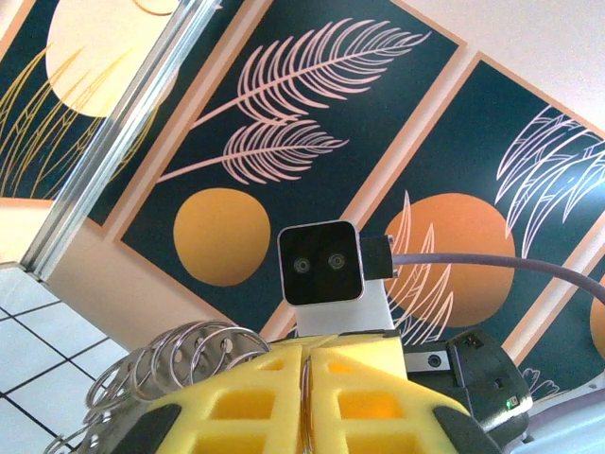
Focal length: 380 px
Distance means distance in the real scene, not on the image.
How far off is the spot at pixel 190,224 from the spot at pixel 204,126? 17.7 cm
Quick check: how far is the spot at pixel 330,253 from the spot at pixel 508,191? 53.9 cm
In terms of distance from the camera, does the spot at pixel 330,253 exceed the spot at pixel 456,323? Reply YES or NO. NO
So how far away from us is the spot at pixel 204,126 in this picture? 66.1 cm
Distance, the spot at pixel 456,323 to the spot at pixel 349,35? 52.2 cm
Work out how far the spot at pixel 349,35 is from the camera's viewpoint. 63.0 cm
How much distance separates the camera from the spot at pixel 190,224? 67.3 cm
